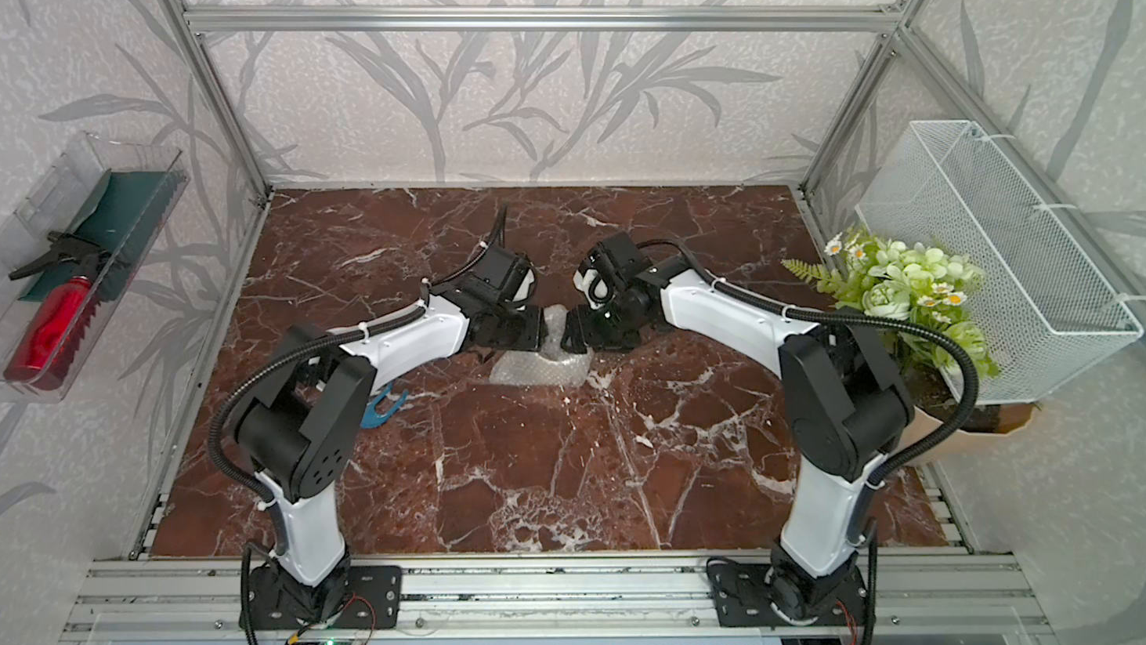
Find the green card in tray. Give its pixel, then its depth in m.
(142, 203), 0.700 m
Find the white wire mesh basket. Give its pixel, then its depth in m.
(1043, 322), 0.599 m
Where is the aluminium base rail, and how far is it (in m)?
(183, 597), 0.765 m
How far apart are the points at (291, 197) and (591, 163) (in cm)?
64.3
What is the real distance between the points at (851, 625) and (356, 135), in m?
1.104
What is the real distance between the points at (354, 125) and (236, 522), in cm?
71.6
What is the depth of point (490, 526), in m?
0.809
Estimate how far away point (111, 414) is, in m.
0.821
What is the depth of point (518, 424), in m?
0.906
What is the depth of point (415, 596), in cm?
76.4
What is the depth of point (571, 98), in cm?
111.2
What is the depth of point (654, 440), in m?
0.888
